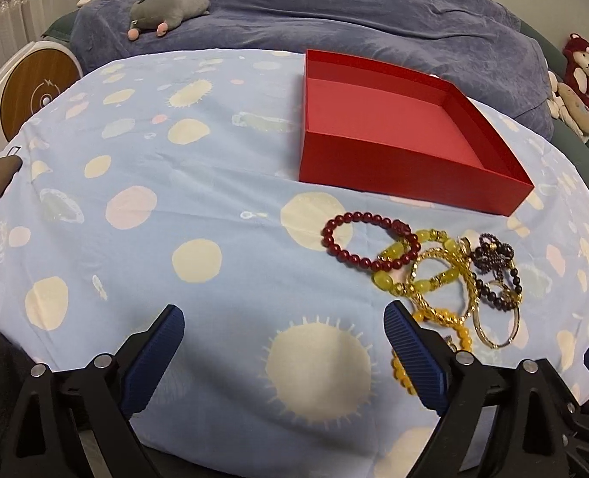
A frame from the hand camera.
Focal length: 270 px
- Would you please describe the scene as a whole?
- A pale blue cloth with cream spots covers a surface, on which an open red box stands near a group of beaded bracelets and similar jewellery. Behind it are a dark grey fabric and some soft toys. Two black gripper fingers with dark blue pads extend into the foreground.
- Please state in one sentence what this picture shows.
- The picture shows a red box and several pieces of beaded jewellery on a surface covered with a pale blue, spotted cloth, with two gripper fingers in the foreground.
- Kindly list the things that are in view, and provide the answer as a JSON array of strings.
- ["red box", "dark red beaded bracelet", "yellow and gold beaded jewellery", "black beaded jewellery", "pale blue spotted cloth", "grey fabric", "soft toys", "gripper fingers"]
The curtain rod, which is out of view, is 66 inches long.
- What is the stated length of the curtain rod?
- The curtain rod is stated to be 66 inches long.
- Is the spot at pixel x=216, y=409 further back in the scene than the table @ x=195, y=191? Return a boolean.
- false
